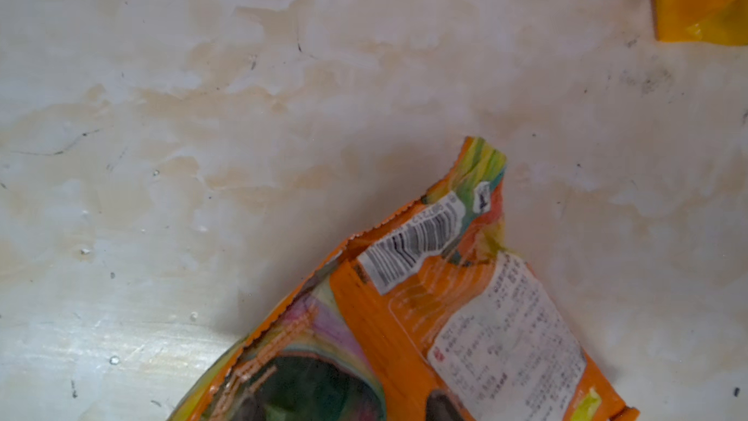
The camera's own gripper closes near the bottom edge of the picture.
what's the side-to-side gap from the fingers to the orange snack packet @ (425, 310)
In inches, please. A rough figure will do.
1 right

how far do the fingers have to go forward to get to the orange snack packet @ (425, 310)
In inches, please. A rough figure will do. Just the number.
1

